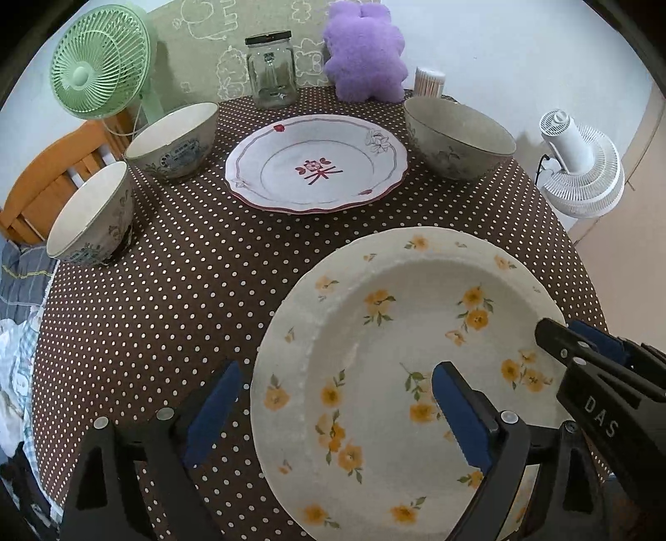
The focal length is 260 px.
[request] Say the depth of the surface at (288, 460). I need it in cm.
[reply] 9 cm
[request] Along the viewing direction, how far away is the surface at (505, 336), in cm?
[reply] 14 cm
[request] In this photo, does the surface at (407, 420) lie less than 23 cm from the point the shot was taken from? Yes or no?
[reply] yes
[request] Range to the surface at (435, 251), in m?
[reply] 0.15 m
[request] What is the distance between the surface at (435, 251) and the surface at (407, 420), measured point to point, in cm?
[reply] 10 cm
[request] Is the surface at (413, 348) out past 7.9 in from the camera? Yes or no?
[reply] no
